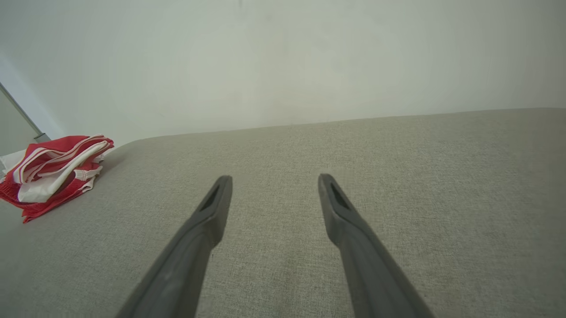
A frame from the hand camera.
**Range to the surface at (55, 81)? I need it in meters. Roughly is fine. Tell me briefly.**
The estimated depth of the surface at (55, 81) from the camera is 0.75 m.

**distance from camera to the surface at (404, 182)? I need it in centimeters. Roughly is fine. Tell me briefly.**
The depth of the surface at (404, 182) is 24 cm.

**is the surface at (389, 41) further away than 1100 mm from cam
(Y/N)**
N

